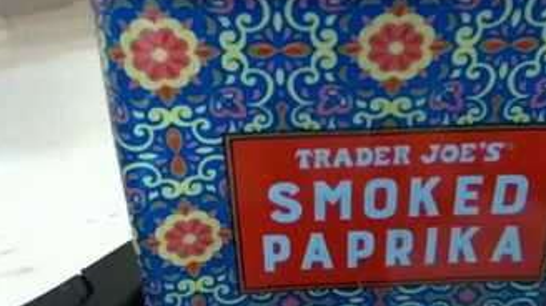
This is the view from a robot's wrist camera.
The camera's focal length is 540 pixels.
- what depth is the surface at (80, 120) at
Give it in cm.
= 16.1
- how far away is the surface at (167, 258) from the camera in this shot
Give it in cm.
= 6.3
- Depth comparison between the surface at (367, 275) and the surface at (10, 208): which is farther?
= surface at (10, 208)
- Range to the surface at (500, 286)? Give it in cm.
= 6.4
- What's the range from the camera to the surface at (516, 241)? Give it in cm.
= 6.1
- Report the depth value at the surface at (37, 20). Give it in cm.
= 14.6
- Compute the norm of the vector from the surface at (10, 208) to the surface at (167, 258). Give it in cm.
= 11.4
